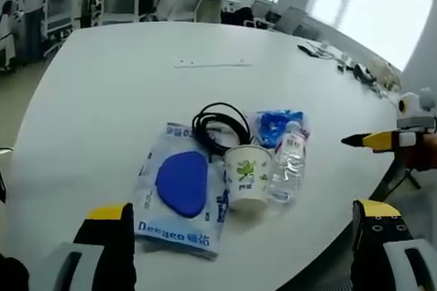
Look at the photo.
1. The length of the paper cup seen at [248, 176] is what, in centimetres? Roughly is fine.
9 centimeters.
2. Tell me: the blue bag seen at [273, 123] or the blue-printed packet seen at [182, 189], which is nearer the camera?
The blue-printed packet.
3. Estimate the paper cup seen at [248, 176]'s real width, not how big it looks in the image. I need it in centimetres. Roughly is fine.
6 centimeters.
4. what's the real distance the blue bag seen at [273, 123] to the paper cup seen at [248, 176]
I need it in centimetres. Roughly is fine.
18 centimeters.
